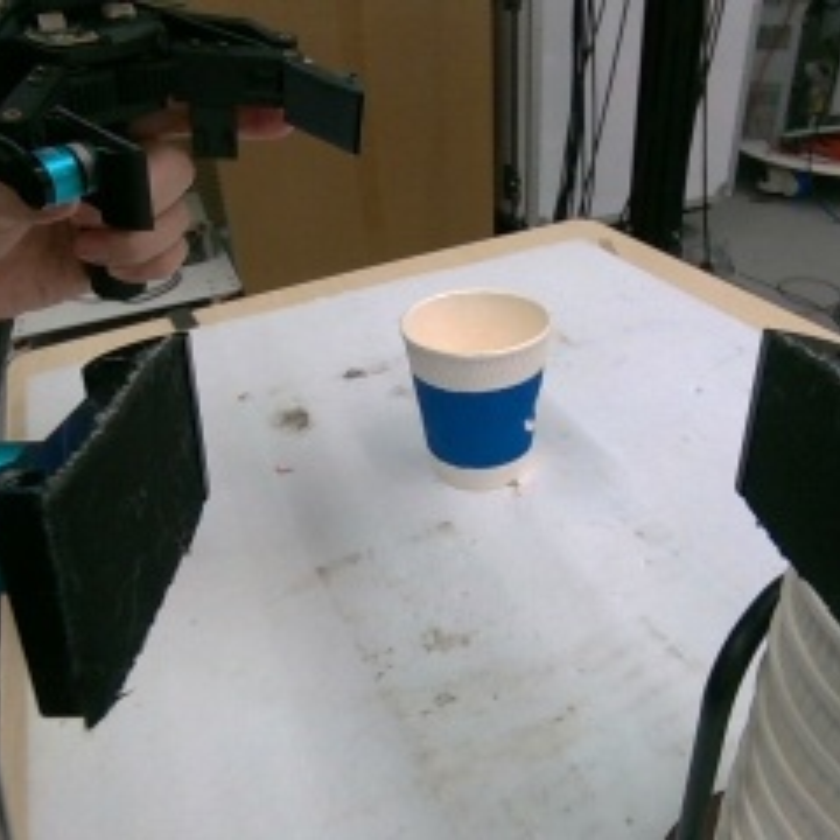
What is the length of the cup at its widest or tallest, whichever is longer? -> Roughly 10.9 cm
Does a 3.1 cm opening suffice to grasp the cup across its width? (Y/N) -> N
